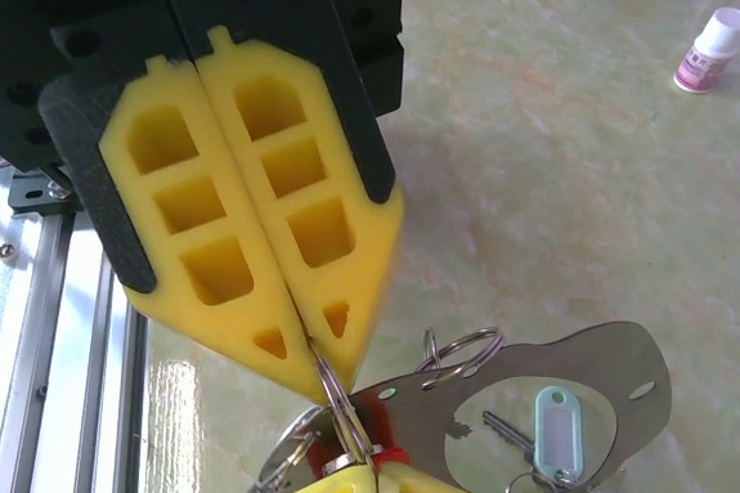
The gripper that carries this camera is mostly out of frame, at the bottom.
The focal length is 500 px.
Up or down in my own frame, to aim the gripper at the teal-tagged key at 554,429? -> down
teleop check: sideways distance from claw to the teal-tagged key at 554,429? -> right by 9.1 centimetres
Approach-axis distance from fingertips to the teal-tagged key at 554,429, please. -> approx. 12.8 centimetres
